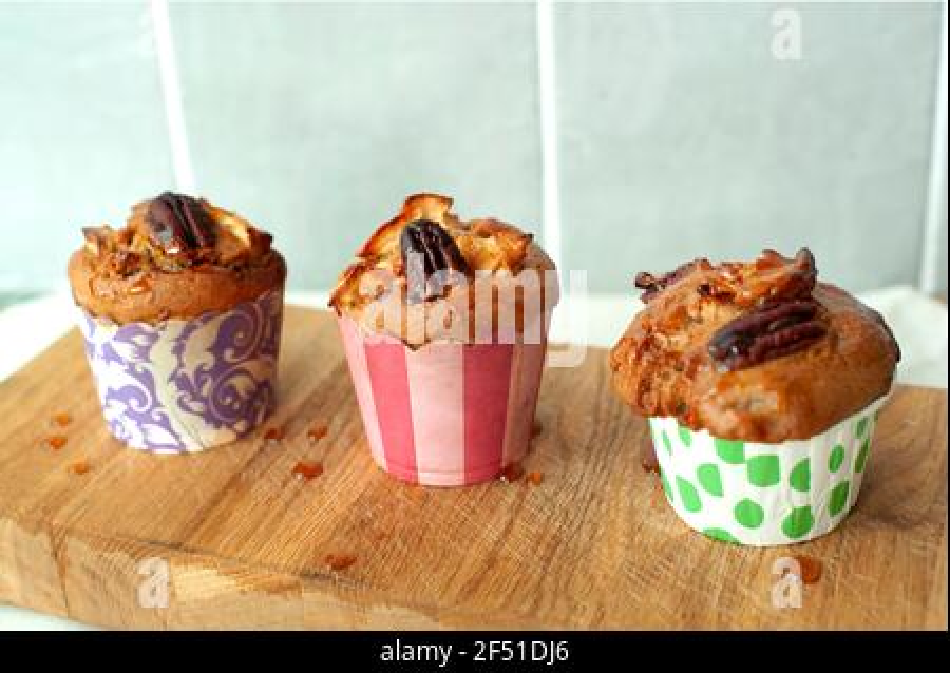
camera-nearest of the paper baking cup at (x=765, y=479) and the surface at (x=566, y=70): the paper baking cup at (x=765, y=479)
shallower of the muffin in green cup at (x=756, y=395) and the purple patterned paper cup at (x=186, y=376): the muffin in green cup
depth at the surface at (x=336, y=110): 652 millimeters
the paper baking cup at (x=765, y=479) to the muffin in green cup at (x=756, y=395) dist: 29 millimeters
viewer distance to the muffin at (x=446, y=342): 515 millimeters
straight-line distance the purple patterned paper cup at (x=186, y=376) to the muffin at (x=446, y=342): 96 millimeters
